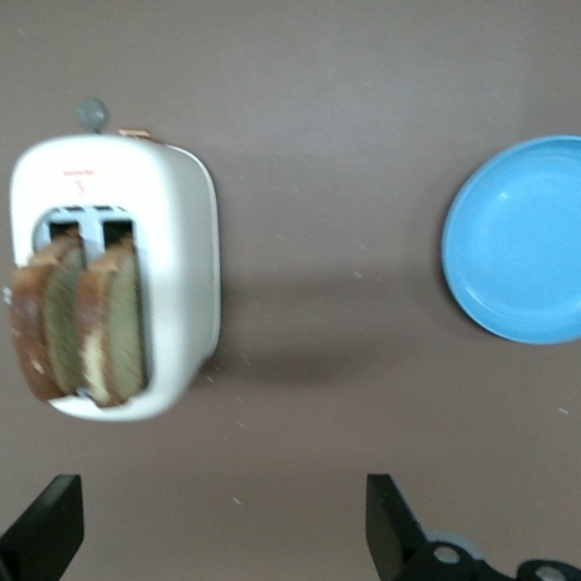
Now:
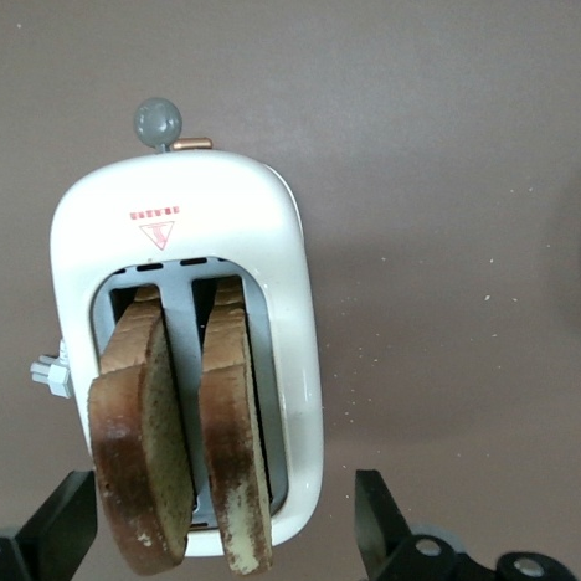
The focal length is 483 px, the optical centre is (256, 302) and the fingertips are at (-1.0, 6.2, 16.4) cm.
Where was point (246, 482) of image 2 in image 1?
[100, 335]
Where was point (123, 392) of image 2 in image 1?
[35, 275]
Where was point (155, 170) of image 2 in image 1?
[83, 144]
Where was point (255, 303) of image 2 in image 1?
[140, 240]
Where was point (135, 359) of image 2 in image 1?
[50, 261]
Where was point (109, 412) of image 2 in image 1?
[25, 285]
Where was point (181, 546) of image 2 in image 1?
[68, 388]
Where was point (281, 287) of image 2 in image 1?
[157, 231]
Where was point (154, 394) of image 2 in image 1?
[60, 285]
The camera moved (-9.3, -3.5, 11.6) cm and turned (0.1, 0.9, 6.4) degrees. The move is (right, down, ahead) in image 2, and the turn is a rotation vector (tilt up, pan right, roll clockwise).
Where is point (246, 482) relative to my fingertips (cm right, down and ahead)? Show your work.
Match in image 1: (100, 335)
Lens distortion: small
Without the rotation = (100, 335) rotated by (-0.1, -0.9, -6.4) degrees = (96, 354)
Shift in x = 96 − 246 = -150 px
Pixels from centre = 96 − 256 = -160 px
Depth = (focal length × move right − pixels from centre × move ahead) ÷ shift = (483 × (-9.3) − (-160) × 11.6) ÷ (-150) = (-4491.9 − (-1856)) ÷ (-150) = -2635.9 ÷ (-150) = 17.6 cm
Right of the camera = (x − centre x) × depth ÷ focal length = (246 − 256) × 17.6 ÷ 483 = -0.4 cm
Down from the camera = (y − centre y) × depth ÷ focal length = (482 − 302) × 17.6 ÷ 483 = 6.6 cm
From the fingertips = (right, down, depth) − fingertips = (-0.4, 6.6, 17.6) − (-1.0, 6.2, 16.4) = (0.6, 0.4, 1.2) cm
Would closing now pinch that exact spot? maybe
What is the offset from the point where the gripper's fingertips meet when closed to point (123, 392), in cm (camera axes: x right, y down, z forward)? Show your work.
Match in image 1: (35, 275)
Lens distortion: small
Without the rotation = (35, 275) rotated by (-0.1, -0.9, -6.4) degrees = (24, 301)
Shift in x = 24 − 123 = -99 px
Pixels from centre = 24 − 256 = -232 px
Depth = (focal length × move right − pixels from centre × move ahead) ÷ shift = (483 × (-9.3) − (-232) × 11.6) ÷ (-99) = (-4491.9 − (-2691.2)) ÷ (-99) = -1800.7 ÷ (-99) = 18.2 cm
Right of the camera = (x − centre x) × depth ÷ focal length = (123 − 256) × 18.2 ÷ 483 = -5.0 cm
Down from the camera = (y − centre y) × depth ÷ focal length = (392 − 302) × 18.2 ÷ 483 = 3.4 cm
From the fingertips = (right, down, depth) − fingertips = (-5.0, 3.4, 18.2) − (-1.0, 6.2, 16.4) = (-4.0, -2.8, 1.8) cm
Would closing now pinch that exact spot? no
